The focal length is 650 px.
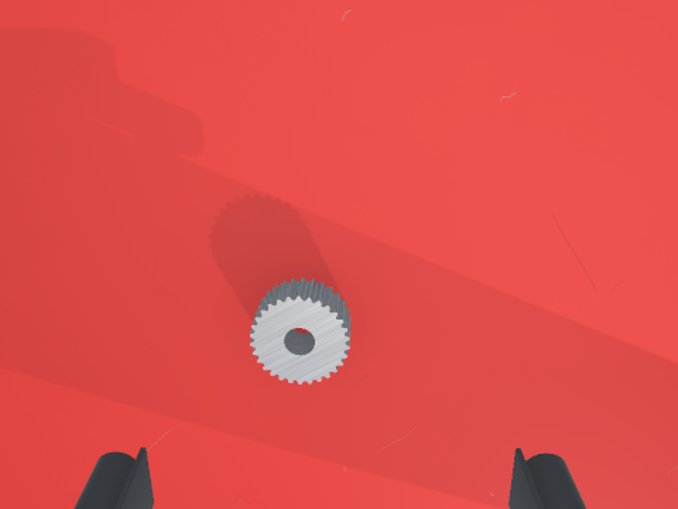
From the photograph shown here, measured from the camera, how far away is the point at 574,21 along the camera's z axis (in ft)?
0.620

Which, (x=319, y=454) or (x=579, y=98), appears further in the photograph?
(x=319, y=454)

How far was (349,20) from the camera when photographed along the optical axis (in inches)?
7.54

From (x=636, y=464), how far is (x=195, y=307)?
0.173m

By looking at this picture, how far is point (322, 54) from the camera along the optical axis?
0.195m

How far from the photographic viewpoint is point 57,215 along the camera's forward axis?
21.9 centimetres

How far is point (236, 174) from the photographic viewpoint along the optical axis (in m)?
0.211

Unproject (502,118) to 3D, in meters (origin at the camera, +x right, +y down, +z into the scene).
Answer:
(0.050, -0.042, 0.200)

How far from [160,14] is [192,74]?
19 millimetres

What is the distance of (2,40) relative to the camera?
198 mm

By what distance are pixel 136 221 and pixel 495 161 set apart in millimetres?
119

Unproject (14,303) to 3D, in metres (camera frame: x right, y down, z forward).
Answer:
(-0.117, 0.018, 0.233)

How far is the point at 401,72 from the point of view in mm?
196

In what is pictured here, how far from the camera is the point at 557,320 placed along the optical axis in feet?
0.738

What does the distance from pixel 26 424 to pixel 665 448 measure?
243 millimetres
